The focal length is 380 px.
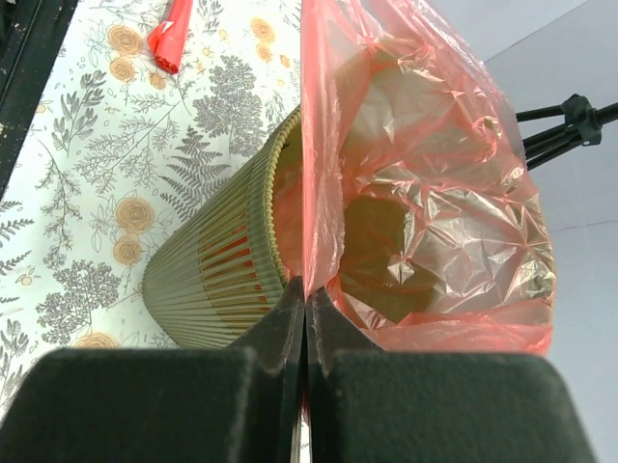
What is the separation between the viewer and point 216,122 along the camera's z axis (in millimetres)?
500

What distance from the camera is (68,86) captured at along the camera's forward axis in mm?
399

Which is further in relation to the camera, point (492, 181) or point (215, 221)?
point (492, 181)

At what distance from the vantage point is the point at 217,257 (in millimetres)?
220

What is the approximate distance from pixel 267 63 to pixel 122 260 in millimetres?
368

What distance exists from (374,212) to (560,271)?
48.3 cm

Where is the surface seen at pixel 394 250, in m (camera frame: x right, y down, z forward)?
(0.067, 0.011, 0.298)

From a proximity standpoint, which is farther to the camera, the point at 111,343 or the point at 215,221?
the point at 111,343

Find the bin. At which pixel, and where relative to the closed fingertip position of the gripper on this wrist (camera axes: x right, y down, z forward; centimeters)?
[213, 260], offset (-5.5, -0.4, 7.6)

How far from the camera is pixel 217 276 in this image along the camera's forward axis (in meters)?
0.224

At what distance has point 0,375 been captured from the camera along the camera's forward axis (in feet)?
1.045

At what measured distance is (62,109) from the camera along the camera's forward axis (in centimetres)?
39.1

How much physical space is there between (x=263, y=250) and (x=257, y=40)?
51.2 centimetres

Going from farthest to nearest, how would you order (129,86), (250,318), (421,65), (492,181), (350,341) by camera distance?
(129,86) > (492,181) > (421,65) > (250,318) > (350,341)

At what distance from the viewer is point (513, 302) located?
289mm

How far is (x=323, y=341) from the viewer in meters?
0.084

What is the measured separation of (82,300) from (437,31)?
383mm

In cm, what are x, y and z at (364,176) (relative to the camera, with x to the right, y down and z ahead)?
(4.1, -4.4, 28.1)

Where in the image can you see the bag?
[435, 193]
